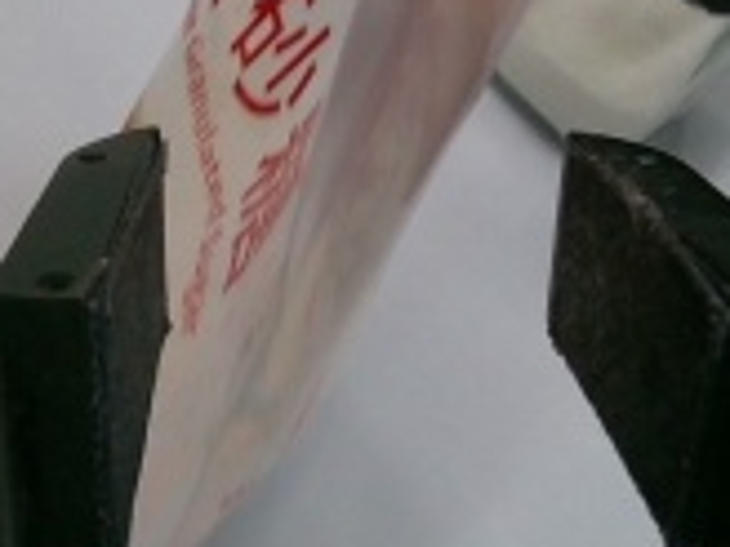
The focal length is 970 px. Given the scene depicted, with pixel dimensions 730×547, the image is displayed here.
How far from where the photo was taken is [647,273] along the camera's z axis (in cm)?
9.0

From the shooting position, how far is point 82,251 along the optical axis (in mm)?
80

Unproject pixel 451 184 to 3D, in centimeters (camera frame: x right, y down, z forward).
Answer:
(2.4, -2.6, 28.3)

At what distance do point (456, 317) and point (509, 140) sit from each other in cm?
7.0

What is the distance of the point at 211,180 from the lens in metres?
0.14

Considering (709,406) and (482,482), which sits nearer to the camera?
(709,406)

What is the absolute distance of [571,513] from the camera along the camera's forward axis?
0.794ft

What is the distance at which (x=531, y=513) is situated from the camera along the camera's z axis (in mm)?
238

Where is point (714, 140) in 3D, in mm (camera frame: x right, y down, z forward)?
(116, -45, 334)

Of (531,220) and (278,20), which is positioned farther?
(531,220)

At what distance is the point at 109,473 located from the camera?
0.08 metres

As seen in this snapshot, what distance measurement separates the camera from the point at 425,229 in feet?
0.89

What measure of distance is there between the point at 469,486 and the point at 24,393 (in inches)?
6.77

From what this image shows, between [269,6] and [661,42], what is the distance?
16.0cm

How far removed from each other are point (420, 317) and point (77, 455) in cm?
18.1

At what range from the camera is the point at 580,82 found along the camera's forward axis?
28.7 cm

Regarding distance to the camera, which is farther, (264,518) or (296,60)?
(264,518)

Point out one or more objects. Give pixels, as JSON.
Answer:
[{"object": "pouch", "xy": [371, 82]}]
